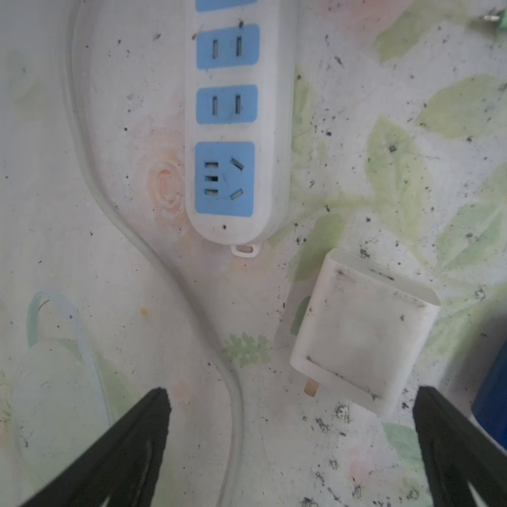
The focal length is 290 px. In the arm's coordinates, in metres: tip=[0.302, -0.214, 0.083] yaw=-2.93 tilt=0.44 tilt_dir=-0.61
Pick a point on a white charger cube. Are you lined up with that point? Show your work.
White charger cube: at (372, 312)
Spot straight below the gripper: (325, 340)
Offset right in the picture ≈ 0.022 m
Offset up in the picture ≈ 0.016 m
Picture right, in the arm's axes = (cos(yaw), sin(yaw)) = (cos(-2.93), sin(-2.93)) = (-0.978, -0.210)
Picture up, in the arm's axes = (-sin(yaw), cos(yaw)) = (0.210, -0.978)
Move = offset right * picture right + offset up * picture up = 0.022 * (-0.978, -0.210) + 0.016 * (0.210, -0.978) = (-0.018, -0.020) m
Goal = tip + move = (0.302, -0.214) + (-0.018, -0.020) = (0.284, -0.234) m
Distance to move = sqrt((-0.018)^2 + (-0.020)^2) = 0.027 m
Lined up (within 0.02 m)? 0.027 >= 0.02, so no
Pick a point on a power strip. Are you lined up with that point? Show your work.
Power strip: at (240, 46)
Spot straight below the gripper: (325, 340)
Offset right in the picture ≈ -0.045 m
Offset up in the picture ≈ 0.133 m
Picture right, in the arm's axes = (cos(yaw), sin(yaw)) = (cos(-2.93), sin(-2.93)) = (-0.978, -0.210)
Picture up, in the arm's axes = (-sin(yaw), cos(yaw)) = (0.210, -0.978)
Move = offset right * picture right + offset up * picture up = -0.045 * (-0.978, -0.210) + 0.133 * (0.210, -0.978) = (0.072, -0.121) m
Goal = tip + move = (0.302, -0.214) + (0.072, -0.121) = (0.374, -0.335) m
Distance to move = sqrt(0.072^2 + (-0.121)^2) = 0.141 m
Lined up (within 0.02 m)? 0.141 >= 0.02, so no
